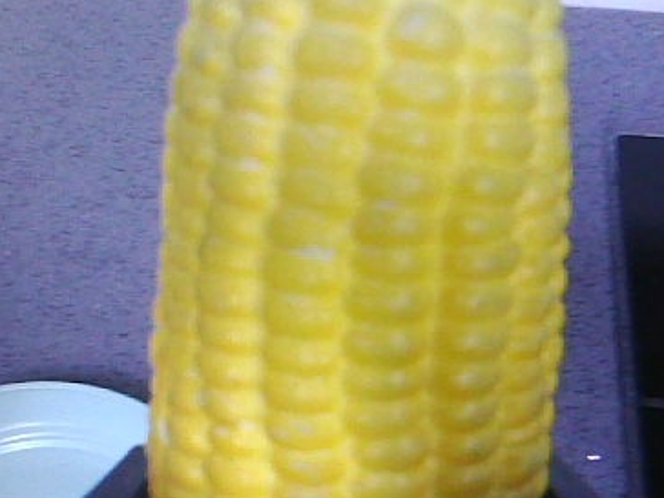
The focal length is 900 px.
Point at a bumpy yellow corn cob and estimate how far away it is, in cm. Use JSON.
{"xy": [356, 340], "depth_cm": 8.8}
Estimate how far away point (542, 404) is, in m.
0.100
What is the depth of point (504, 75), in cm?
8.7
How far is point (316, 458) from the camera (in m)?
0.090
